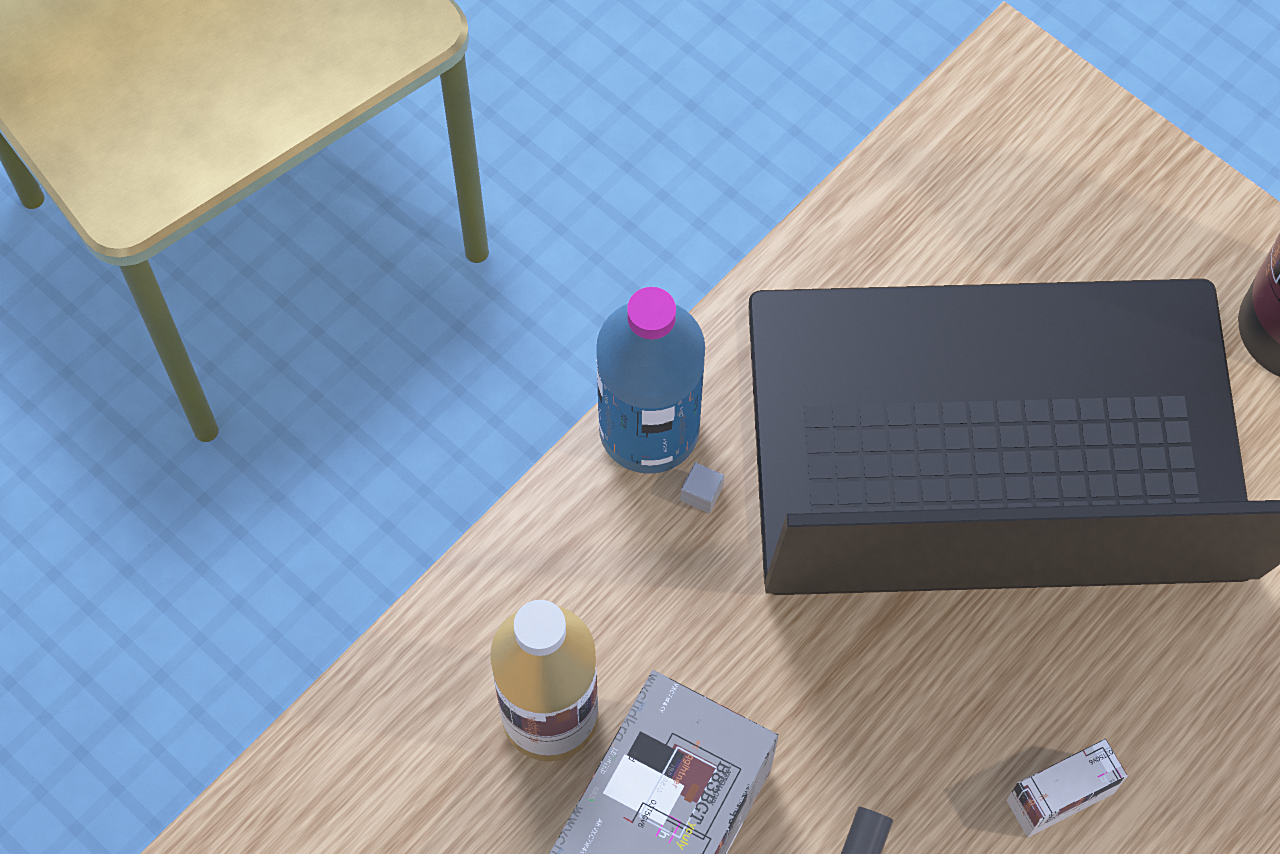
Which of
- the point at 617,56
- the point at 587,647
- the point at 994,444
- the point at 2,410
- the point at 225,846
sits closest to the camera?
the point at 587,647

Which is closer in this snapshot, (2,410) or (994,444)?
(994,444)

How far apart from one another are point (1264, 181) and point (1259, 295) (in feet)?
4.02

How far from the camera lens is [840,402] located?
5.074 ft

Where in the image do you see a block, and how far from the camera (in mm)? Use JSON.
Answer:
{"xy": [702, 487], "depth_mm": 1510}

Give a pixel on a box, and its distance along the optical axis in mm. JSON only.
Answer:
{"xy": [1066, 787], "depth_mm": 1404}

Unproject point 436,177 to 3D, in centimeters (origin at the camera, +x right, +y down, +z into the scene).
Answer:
(-24.4, -30.0, 269.2)

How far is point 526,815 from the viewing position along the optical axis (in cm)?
144.2

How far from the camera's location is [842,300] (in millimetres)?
1578

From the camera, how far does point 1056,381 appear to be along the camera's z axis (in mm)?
1554

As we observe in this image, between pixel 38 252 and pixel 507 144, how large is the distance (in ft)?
1.87

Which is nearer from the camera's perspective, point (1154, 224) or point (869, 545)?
point (869, 545)

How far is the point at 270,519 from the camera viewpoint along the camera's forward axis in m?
2.52

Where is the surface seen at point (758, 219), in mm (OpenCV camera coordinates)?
(141, -247, 2671)

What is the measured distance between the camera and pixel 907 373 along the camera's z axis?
1555 millimetres

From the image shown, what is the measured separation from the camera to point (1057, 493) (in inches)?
59.80

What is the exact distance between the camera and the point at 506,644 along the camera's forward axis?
1.33 m

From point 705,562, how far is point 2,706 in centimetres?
119.2

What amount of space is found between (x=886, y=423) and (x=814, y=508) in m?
0.08
